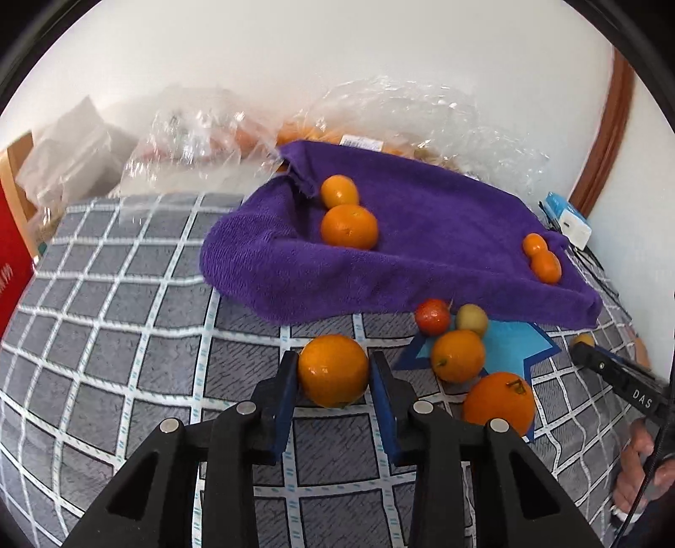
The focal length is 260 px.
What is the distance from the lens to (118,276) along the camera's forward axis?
13.9 centimetres

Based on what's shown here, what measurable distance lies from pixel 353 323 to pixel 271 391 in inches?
2.99

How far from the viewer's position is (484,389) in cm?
10.7

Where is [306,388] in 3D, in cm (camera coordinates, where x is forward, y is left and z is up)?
(10.4, 1.1, -4.1)

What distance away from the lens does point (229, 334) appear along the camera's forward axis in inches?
5.12

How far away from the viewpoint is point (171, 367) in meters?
0.111

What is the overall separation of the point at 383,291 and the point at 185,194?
195mm

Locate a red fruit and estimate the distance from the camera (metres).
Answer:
(433, 317), 0.144 metres

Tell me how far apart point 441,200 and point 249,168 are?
0.743 ft

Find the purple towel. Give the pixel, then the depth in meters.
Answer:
[443,236], 0.229 meters

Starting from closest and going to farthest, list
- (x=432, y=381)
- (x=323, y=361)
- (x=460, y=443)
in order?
(x=460, y=443)
(x=323, y=361)
(x=432, y=381)

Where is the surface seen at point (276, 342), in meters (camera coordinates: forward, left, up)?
(0.135, 0.030, -0.026)

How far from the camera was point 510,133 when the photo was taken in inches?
12.40

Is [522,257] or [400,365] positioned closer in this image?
[400,365]

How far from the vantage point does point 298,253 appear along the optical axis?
0.125 metres

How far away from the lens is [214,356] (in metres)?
0.120

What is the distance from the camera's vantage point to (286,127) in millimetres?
318

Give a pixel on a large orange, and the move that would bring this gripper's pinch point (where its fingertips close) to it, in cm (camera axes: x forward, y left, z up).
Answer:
(333, 373), offset (-2.9, 0.0, 0.2)

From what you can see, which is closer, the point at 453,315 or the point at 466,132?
the point at 453,315

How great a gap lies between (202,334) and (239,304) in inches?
1.12
